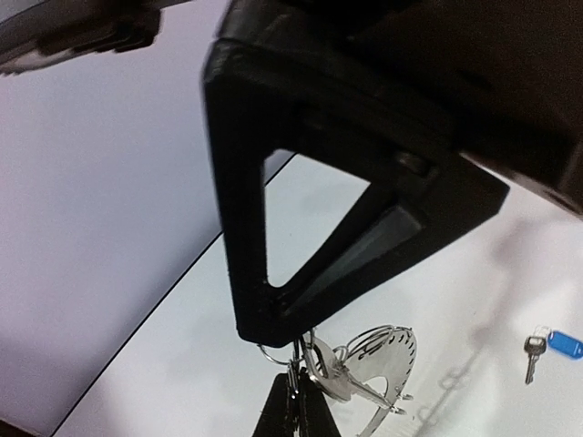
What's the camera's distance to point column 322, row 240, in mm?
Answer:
It's 495 millimetres away.
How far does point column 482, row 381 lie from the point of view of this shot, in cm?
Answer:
24.3 centimetres or so.
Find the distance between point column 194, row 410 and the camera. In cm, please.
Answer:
The camera is 37.5 centimetres from point column 194, row 410.
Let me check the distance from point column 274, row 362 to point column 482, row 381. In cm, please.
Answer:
My estimate is 25.3 centimetres.
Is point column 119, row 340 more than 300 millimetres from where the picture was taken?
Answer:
yes
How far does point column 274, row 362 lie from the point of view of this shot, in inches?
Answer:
Its depth is about 14.9 inches.
